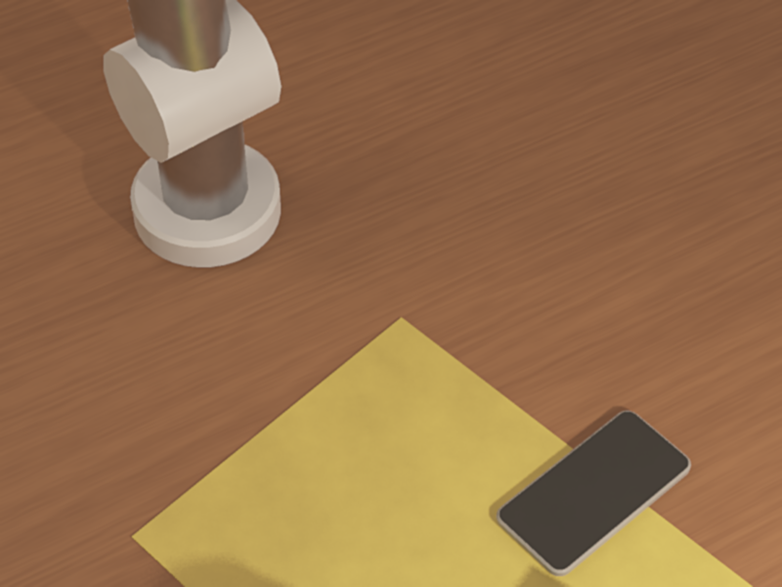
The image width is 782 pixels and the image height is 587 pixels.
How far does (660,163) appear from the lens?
1.610 meters

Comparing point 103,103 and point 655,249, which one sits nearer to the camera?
point 655,249

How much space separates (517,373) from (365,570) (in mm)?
233

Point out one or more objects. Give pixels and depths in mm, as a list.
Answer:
- phone (592,492): 1369 mm

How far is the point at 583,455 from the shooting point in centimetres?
139.1

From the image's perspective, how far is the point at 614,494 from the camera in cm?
136.8

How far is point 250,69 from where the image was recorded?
1.402 m

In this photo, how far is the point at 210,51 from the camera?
4.510ft

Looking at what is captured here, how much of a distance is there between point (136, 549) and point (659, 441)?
1.430ft

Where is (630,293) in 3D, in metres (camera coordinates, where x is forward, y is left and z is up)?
(1.511, -0.215, 0.000)

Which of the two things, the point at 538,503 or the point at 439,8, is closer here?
the point at 538,503

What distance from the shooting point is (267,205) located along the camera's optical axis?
60.09 inches

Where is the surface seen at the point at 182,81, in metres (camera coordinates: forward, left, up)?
(1.375, 0.170, 0.172)

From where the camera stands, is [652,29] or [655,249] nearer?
[655,249]

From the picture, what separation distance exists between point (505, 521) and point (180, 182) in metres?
0.414

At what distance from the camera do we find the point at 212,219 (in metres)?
1.515

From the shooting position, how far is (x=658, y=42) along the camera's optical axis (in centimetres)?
171.6

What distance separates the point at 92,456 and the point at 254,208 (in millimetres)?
275
